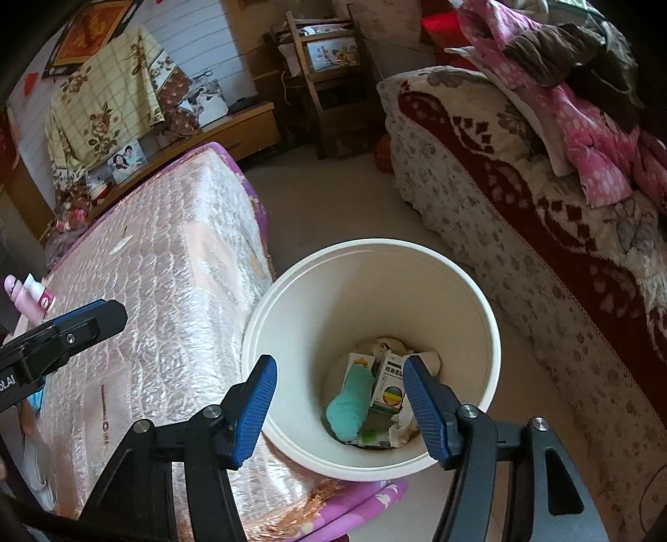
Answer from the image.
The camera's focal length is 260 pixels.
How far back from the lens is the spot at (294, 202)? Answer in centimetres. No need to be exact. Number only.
110
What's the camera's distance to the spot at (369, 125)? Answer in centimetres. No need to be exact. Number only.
115
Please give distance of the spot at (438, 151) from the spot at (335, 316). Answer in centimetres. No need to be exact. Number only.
47
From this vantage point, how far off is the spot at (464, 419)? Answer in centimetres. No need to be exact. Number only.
7
